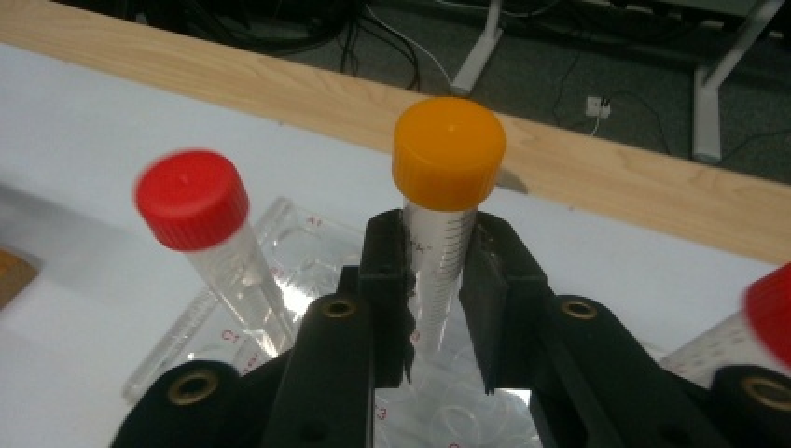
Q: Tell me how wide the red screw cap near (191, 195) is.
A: 0.019 meters
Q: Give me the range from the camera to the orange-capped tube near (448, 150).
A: 0.066 meters
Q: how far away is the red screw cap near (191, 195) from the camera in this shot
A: 0.081 meters
